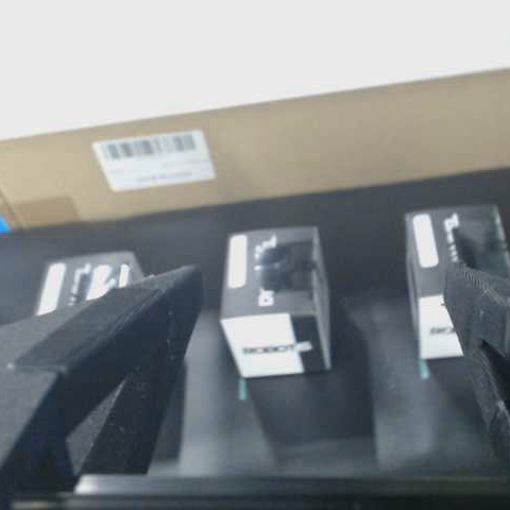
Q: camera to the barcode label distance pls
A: ~17.3 inches
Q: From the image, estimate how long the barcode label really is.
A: ~2.8 inches
